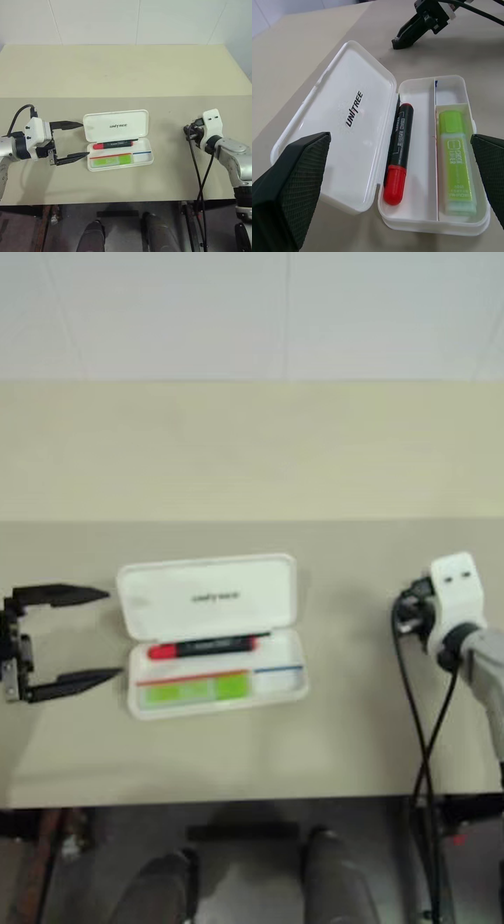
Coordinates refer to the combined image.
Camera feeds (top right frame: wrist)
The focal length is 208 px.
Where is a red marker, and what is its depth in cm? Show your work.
Pixel: (398, 157)
Opposite edges: (388, 152), (408, 155)
Span in the image = √((408 − 388)² + (155 − 152)²) = 20 px
Real span ≈ 2.1 cm
Distance from the camera = focal length × real span / span in the image = 208 × 2.1 / 20 = 21.8 cm
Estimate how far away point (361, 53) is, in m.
0.254
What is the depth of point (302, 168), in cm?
7.0
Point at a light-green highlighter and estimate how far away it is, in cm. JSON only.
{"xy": [455, 163], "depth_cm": 19.8}
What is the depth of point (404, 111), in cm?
25.1
